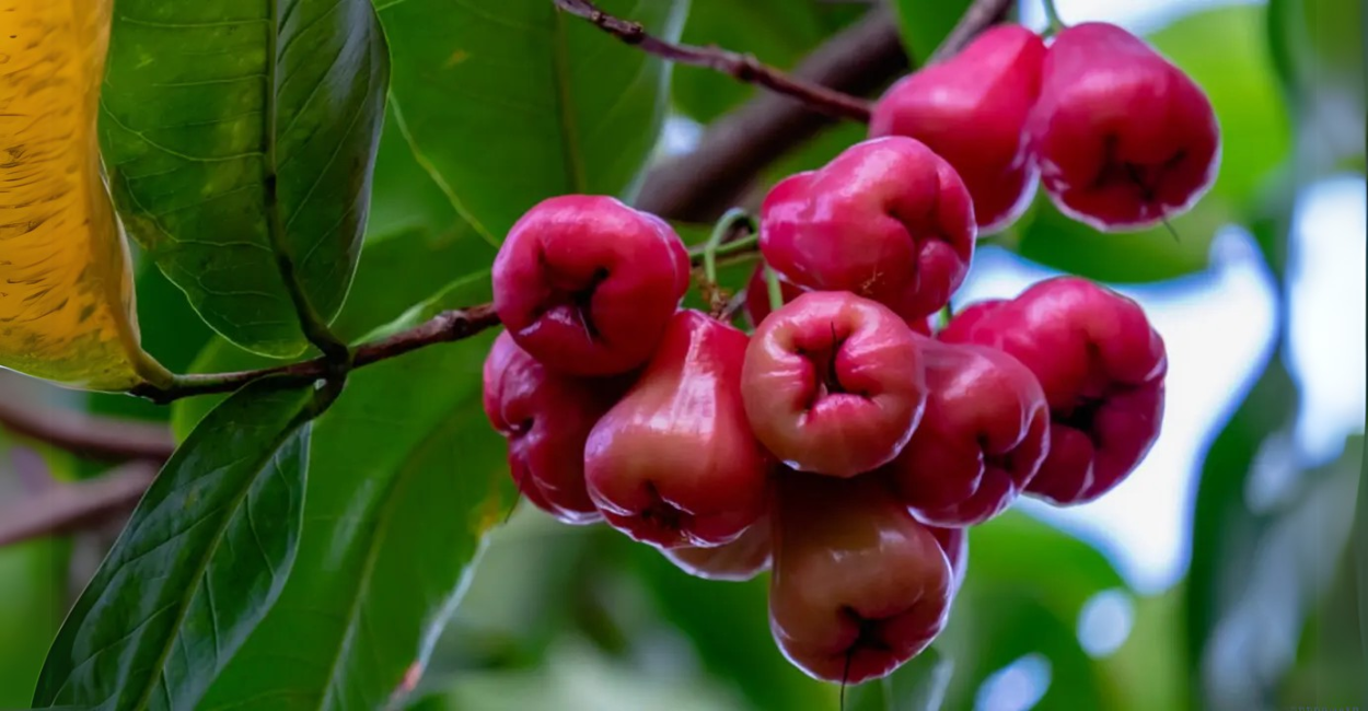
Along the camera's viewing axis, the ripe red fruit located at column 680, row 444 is 437 mm out.
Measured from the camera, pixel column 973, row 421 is 448 mm away.
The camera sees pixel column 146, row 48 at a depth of 429 mm.
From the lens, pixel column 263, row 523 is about 470 mm away.
